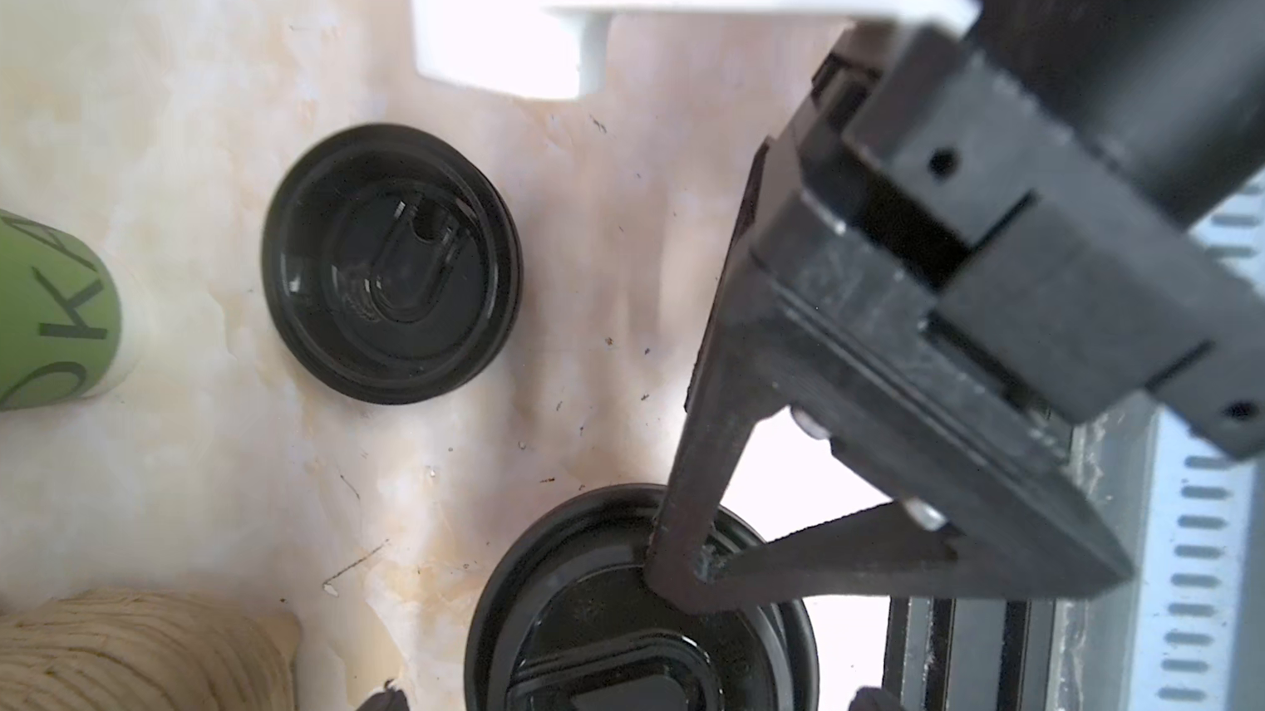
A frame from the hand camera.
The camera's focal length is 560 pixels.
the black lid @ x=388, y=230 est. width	0.091 metres
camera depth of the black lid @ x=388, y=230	0.213 metres
